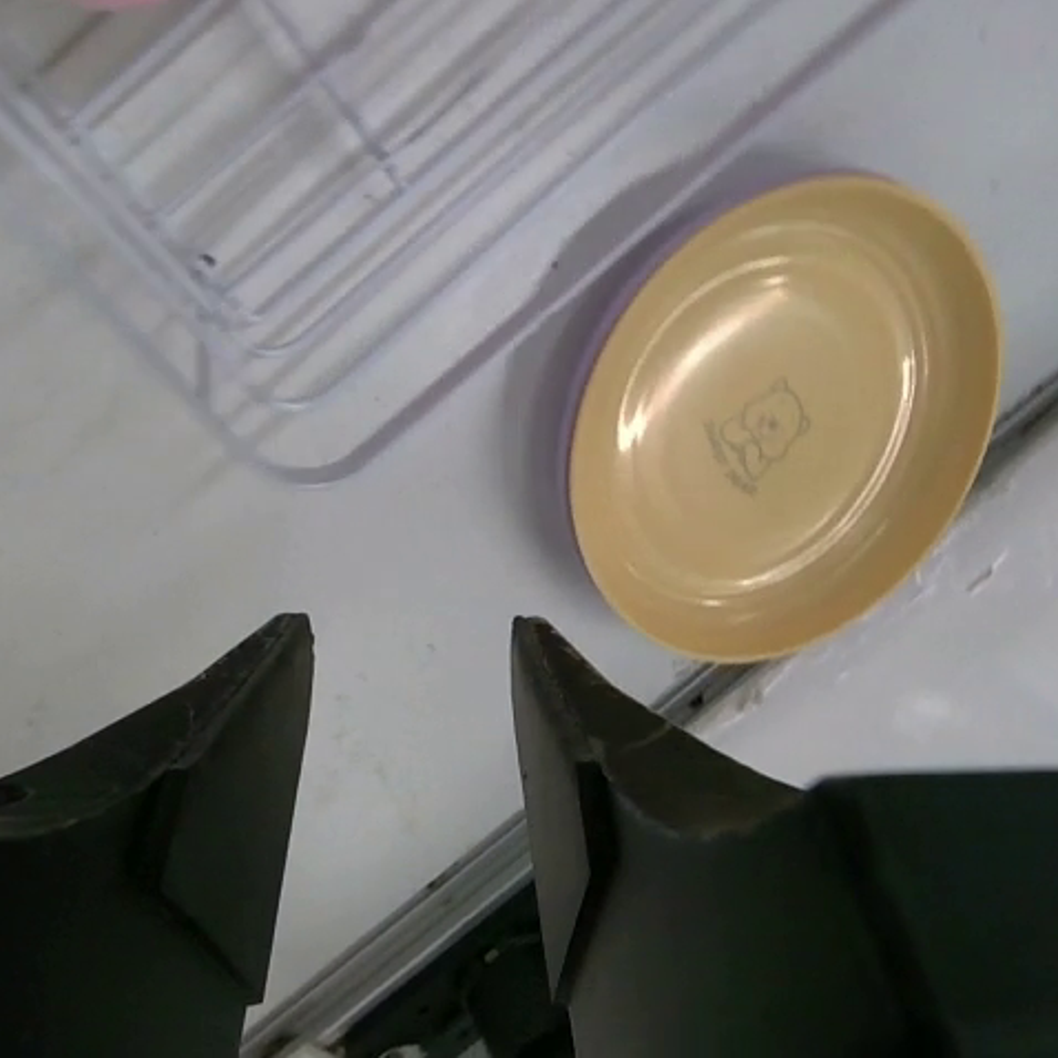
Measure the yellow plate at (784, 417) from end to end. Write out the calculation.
Physical size: about 19.2 cm
Edge pixels: (644, 631), (929, 204)
Size in the image = sqrt((929 - 644)^2 + (631 - 204)^2) = 513 px
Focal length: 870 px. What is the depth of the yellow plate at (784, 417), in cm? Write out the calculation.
Depth = focal length * physical size / size in the image = 870 * 19.2 / 513 = 32.6 cm
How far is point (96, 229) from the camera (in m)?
0.259
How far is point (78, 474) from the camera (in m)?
0.289
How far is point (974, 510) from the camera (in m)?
0.446
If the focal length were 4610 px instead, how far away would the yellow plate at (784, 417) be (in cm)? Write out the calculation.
Depth = focal length * physical size / size in the image = 4610 * 19.2 / 513 = 172.5 cm
